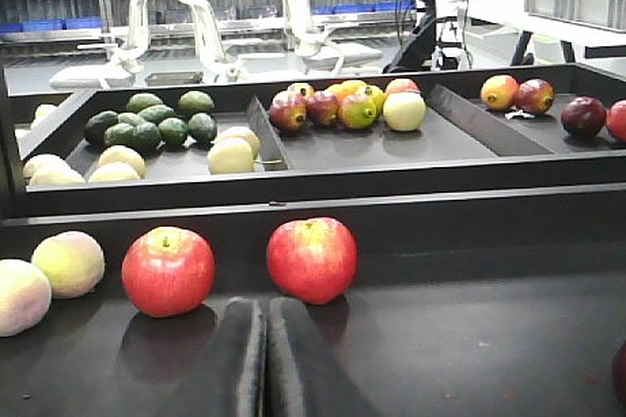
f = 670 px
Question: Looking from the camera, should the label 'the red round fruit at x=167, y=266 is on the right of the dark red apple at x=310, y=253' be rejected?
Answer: Yes.

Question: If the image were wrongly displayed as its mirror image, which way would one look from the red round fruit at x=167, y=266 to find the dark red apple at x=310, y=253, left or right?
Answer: Left.

